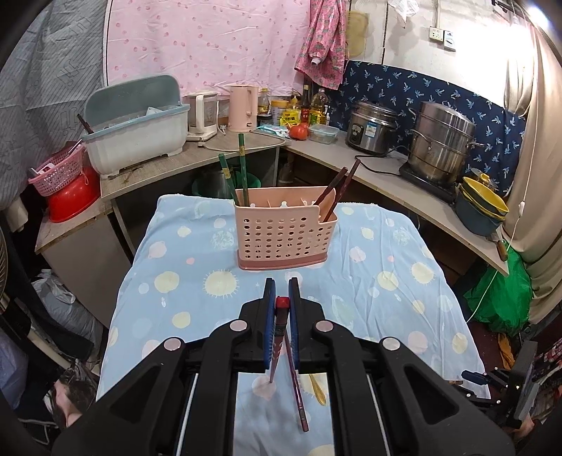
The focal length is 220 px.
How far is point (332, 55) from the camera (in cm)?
98.3
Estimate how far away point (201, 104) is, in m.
0.74
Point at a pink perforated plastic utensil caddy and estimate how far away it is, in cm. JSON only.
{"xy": [285, 230], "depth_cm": 36.6}
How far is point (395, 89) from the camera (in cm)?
92.1
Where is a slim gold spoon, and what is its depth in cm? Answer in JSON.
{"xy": [318, 388], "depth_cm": 24.5}
